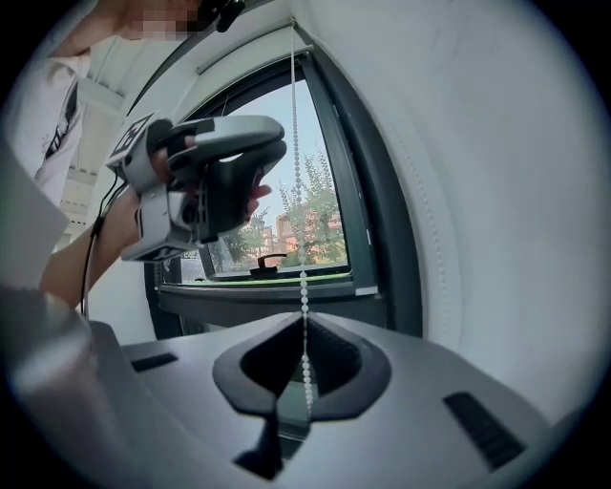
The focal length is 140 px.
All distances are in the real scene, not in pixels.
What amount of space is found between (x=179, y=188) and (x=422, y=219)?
25.2 cm

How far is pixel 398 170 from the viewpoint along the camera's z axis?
0.15m

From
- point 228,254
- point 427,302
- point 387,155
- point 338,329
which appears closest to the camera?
point 338,329

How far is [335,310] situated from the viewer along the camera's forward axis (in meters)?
0.22

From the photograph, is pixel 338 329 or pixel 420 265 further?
pixel 420 265

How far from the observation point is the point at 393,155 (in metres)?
0.15

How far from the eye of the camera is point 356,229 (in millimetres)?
209

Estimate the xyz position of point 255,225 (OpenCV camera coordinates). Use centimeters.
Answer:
(-19.4, -6.4, 53.1)

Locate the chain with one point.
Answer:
(297, 190)

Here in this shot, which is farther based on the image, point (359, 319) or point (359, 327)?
point (359, 319)

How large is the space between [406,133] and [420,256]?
0.14m

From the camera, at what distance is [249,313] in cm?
26.5

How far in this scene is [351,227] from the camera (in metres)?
0.21

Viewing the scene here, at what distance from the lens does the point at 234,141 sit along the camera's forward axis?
0.10 meters

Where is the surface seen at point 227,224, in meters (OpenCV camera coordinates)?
(-0.084, -0.019, 0.143)

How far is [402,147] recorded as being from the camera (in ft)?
0.43

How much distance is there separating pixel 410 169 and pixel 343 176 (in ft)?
0.37

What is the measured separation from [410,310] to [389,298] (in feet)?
0.11
